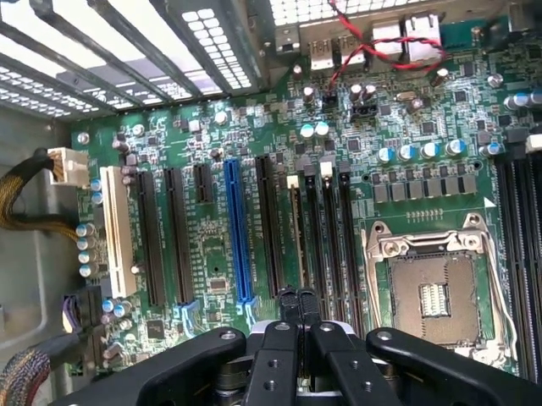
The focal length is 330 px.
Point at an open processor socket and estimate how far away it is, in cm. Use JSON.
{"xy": [433, 297], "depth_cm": 20.2}
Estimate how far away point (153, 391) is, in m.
0.078
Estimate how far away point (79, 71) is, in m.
0.164
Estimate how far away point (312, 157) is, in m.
0.213
